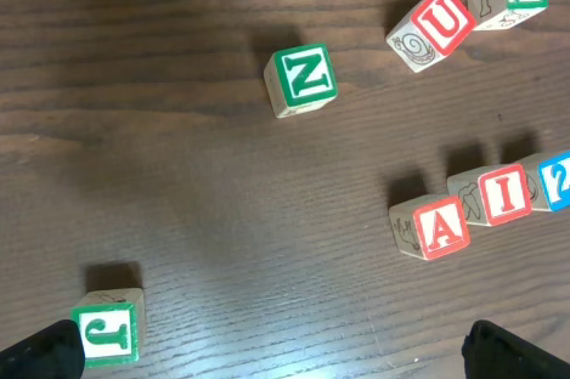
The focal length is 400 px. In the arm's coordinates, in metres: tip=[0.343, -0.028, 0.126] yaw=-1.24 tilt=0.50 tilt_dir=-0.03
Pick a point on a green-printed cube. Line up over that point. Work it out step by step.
Green-printed cube: at (501, 4)
Where the gripper would land: (225, 264)
Offset right in the image ≈ 0.155 m
Offset up in the image ≈ 0.152 m
Image right, in the arm's axes = (cos(yaw), sin(yaw)) = (cos(-1.24), sin(-1.24)) = (0.325, -0.946)
Image up, in the arm's axes = (-sin(yaw), cos(yaw)) = (0.946, 0.325)
Move = offset right * image right + offset up * image up = 0.155 * (0.325, -0.946) + 0.152 * (0.946, 0.325) = (0.194, -0.097) m
Goal = tip + move = (0.343, -0.028) + (0.194, -0.097) = (0.537, -0.125) m
Distance to move = sqrt(0.194^2 + (-0.097)^2) = 0.217 m
Lined up to begin with (within 0.02 m)? 0.217 >= 0.02, so no
